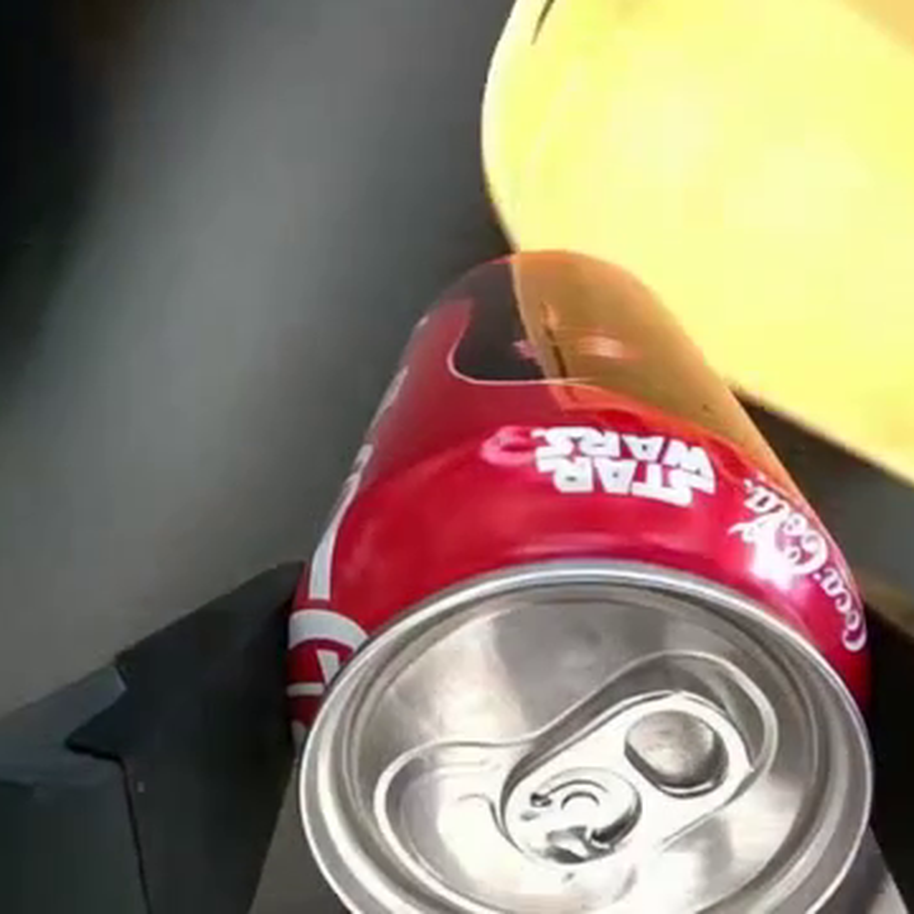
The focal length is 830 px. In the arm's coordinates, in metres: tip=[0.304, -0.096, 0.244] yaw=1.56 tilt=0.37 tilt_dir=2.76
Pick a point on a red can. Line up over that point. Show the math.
Red can: pixel (569, 663)
Going straight down, the gripper lands at: (564, 608)
Error right in the image ~ -0.006 m
Error up in the image ~ 0.001 m
Image right, in the arm's axes = (cos(yaw), sin(yaw)) = (cos(1.56), sin(1.56)) = (0.011, 1.000)
Image up, in the arm's axes = (-sin(yaw), cos(yaw)) = (-1.000, 0.011)
Move = error right * image right + error up * image up = -0.006 * (0.011, 1.000) + 0.001 * (-1.000, 0.011) = (-0.001, -0.006) m
New position = tip + move = (0.304, -0.096) + (-0.001, -0.006) = (0.303, -0.102) m
Length of the move = sqrt((-0.001)**2 + (-0.006)**2) = 0.006 m
Lined up already (within 0.02 m)? 0.006 < 0.02, so yes
